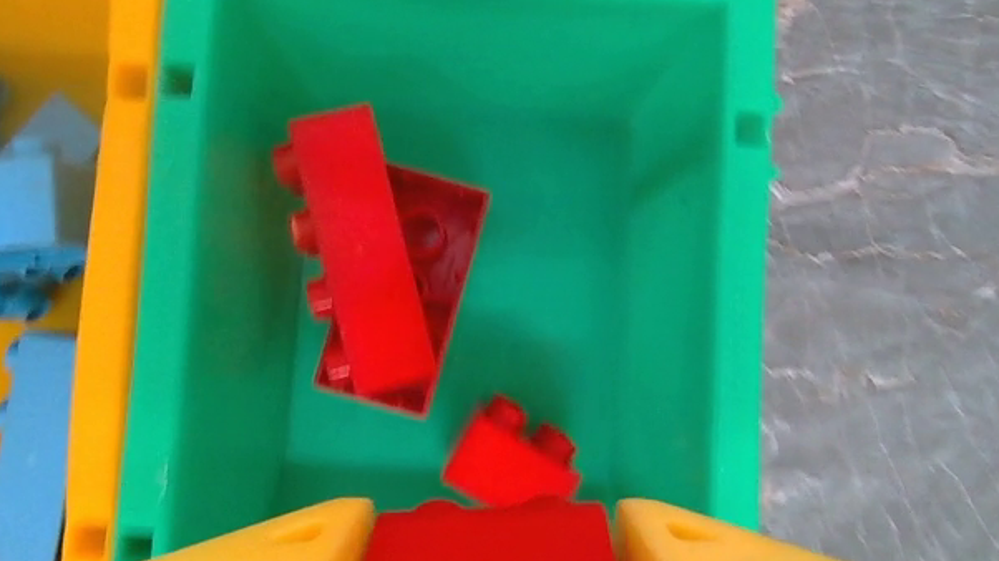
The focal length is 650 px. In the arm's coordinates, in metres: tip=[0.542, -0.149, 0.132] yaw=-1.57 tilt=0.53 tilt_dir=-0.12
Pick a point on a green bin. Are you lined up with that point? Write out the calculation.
Green bin: pixel (694, 221)
Where the gripper would land: (492, 530)
Gap right in the picture ≈ 0.046 m
Gap up in the picture ≈ 0.052 m
Picture right, in the arm's axes = (cos(yaw), sin(yaw)) = (cos(-1.57), sin(-1.57)) = (0.001, -1.000)
Picture up, in the arm's axes = (-sin(yaw), cos(yaw)) = (1.000, 0.001)
Move = gap right × picture right + gap up × picture up = 0.046 × (0.001, -1.000) + 0.052 × (1.000, 0.001) = (0.052, -0.046) m
Target = tip + move = (0.542, -0.149) + (0.052, -0.046) = (0.594, -0.195) m
Distance to move = √(0.052² + (-0.046)²) = 0.069 m
Lined up (within 0.02 m)? 0.069 ≥ 0.02, so no
